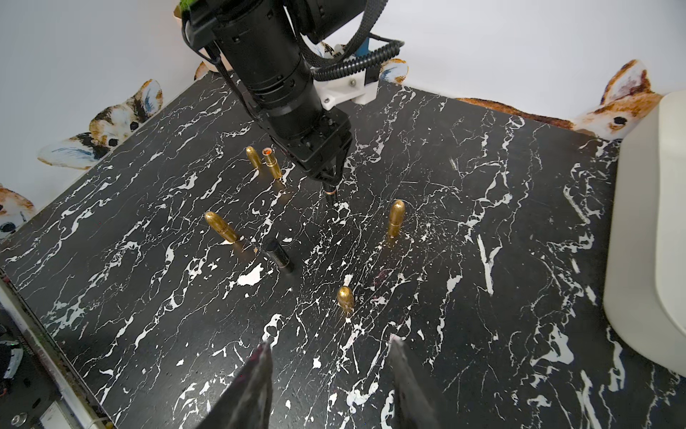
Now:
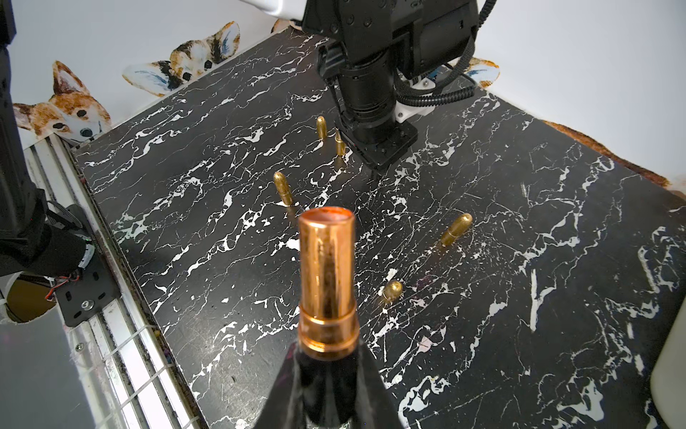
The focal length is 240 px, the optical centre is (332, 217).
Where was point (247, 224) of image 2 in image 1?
[193, 274]
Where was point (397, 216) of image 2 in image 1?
[342, 221]
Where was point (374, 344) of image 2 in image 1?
[344, 358]
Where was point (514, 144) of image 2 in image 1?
[435, 126]
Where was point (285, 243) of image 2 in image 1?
[236, 282]
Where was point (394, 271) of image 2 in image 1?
[350, 277]
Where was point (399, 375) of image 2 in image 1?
[374, 383]
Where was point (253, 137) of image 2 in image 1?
[187, 184]
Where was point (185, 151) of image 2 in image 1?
[118, 217]
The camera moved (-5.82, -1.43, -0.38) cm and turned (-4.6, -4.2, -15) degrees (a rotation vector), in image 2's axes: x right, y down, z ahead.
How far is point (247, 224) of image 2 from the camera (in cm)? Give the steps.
In image 1: (193, 274)
Lens distortion: small
With the camera's turn undone = (193, 274) rotated by (4.6, 4.2, 15) degrees = (210, 219)
Disparity in x = 210 - 247 = -37 px
Pixels from centre = 210 - 332 = -122 px
Depth = (focal length × move right - pixels from centre × move ahead) / disparity = (240 × (-5.82) - (-122) × (-0.38)) / (-37) = (-1396.8 - 46.36) / (-37) = -1443.16 / (-37) = 39.0 cm
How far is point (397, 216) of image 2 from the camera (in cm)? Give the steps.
In image 1: (342, 221)
Lens distortion: small
With the camera's turn undone = (342, 221) rotated by (4.6, 4.2, 15) degrees = (361, 207)
Disparity in x = 361 - 397 = -36 px
Pixels from centre = 361 - 332 = 29 px
Depth = (focal length × move right - pixels from centre × move ahead) / disparity = (240 × (-5.82) - 29 × (-0.38)) / (-36) = (-1396.8 - (-11.02)) / (-36) = -1385.78 / (-36) = 38.5 cm
